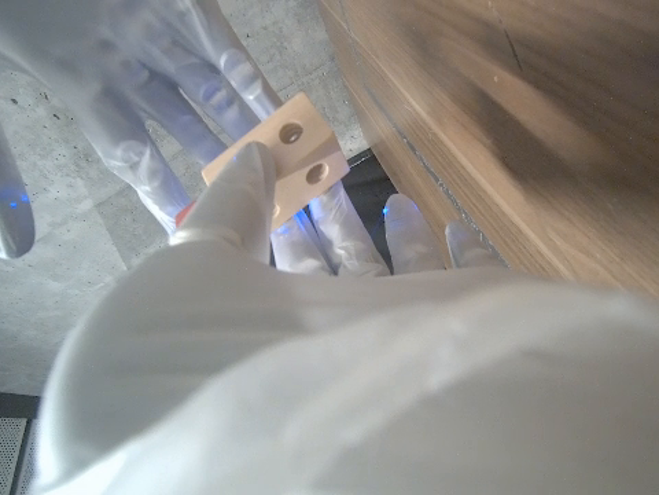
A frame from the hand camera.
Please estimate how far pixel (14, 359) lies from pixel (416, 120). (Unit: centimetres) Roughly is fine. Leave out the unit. 146
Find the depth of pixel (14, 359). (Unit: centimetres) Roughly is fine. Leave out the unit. 113
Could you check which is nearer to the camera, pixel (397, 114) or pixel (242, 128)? pixel (242, 128)
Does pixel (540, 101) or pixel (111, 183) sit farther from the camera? pixel (111, 183)
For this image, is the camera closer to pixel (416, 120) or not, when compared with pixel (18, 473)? Yes.
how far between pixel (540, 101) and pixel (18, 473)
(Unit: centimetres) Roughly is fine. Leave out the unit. 174
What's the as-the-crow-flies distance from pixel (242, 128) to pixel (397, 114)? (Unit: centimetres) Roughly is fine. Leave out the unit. 29
